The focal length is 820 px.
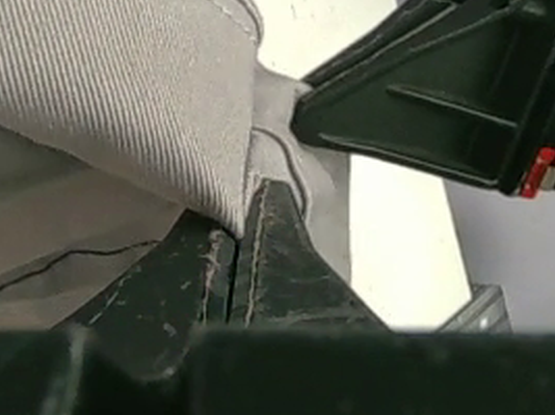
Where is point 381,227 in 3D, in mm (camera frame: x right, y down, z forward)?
(108, 19, 853)

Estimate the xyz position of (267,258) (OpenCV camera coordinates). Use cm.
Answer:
(-0.1, 0.6, 10.3)

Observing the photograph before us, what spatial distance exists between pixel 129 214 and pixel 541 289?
0.916 meters

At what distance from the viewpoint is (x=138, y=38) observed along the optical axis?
12.7 centimetres

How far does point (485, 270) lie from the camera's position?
102.0cm

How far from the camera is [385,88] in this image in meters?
0.264

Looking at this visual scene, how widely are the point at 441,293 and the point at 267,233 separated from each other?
847 mm

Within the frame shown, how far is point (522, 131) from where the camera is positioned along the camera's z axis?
281 millimetres

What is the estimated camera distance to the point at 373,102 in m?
0.265

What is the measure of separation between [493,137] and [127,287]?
0.697ft

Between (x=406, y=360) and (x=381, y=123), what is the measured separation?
9.41 inches

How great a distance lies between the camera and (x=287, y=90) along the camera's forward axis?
264 mm

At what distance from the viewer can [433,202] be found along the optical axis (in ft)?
3.071

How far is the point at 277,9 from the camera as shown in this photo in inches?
29.64

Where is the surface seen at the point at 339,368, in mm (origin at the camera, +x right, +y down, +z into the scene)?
(3, 6, 34)

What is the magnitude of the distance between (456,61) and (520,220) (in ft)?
2.430

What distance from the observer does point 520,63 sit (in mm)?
272

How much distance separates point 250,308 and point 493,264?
0.961 metres
